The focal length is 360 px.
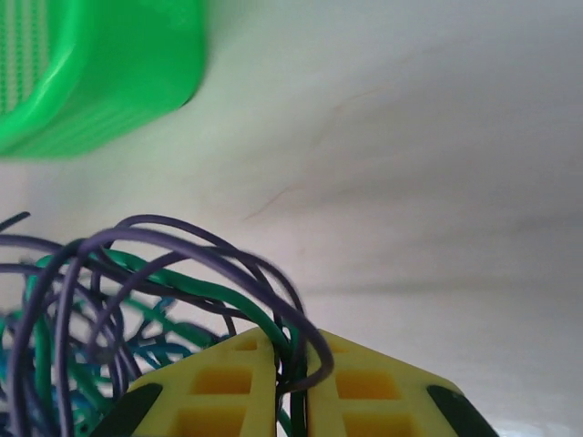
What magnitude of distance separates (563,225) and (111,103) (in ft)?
0.740

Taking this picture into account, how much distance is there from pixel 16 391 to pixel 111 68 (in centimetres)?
15.2

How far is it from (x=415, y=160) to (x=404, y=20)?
0.066 meters

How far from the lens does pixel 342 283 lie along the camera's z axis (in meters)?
0.176

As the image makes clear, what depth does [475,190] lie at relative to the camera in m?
0.144

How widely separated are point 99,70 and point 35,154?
140mm

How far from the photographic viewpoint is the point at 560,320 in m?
0.127

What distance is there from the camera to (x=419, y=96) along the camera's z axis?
15.8cm

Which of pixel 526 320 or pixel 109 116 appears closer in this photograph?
pixel 526 320

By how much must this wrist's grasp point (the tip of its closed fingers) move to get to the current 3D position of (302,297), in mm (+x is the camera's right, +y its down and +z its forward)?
(6, 8, 95)

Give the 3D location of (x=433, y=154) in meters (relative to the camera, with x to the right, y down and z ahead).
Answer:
(0.062, -0.028, 0.154)

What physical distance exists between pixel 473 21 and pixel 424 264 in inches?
4.08

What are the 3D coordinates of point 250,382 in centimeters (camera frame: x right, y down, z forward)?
(-0.7, 3.0, 6.5)

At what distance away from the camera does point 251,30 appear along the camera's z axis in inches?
8.52

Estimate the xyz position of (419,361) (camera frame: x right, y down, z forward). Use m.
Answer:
(0.056, 0.062, 0.154)

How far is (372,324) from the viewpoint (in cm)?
16.6

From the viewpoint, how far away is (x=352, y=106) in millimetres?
177

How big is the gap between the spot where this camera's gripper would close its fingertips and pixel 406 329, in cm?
8.2

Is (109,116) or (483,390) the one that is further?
(109,116)

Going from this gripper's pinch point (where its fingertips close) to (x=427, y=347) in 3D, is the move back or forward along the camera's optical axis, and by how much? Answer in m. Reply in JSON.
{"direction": "forward", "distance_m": 0.058}

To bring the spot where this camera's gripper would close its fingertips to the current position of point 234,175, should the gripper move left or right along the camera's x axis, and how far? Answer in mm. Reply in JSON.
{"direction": "left", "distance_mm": 35}

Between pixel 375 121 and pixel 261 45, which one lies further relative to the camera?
pixel 261 45

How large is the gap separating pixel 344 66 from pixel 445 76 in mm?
50

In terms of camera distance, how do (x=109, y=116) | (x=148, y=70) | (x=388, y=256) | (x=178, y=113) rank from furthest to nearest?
(x=178, y=113) > (x=109, y=116) > (x=148, y=70) > (x=388, y=256)

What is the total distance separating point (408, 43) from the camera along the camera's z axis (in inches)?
6.38

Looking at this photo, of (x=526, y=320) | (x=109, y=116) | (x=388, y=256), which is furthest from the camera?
(x=109, y=116)

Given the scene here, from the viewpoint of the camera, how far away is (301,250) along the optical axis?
0.623ft
